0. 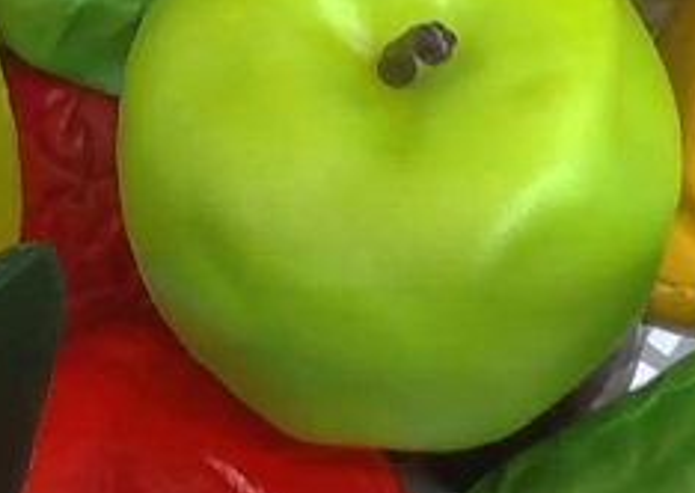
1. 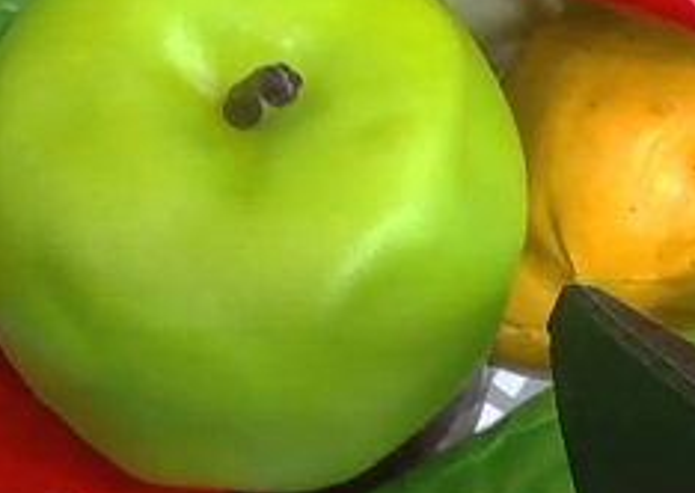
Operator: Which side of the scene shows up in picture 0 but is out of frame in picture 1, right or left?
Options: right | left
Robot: left
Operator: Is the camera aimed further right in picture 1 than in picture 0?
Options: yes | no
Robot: yes
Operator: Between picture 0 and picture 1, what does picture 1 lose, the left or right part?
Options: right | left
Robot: left
